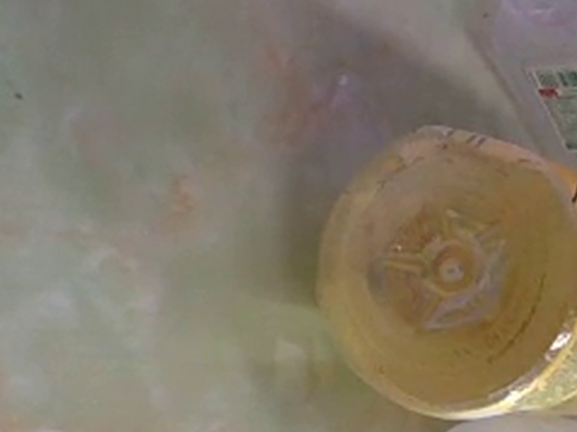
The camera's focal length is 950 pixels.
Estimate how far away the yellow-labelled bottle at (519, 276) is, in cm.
20.4
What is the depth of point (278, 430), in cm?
24.2
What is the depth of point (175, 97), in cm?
21.8
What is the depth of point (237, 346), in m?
0.231
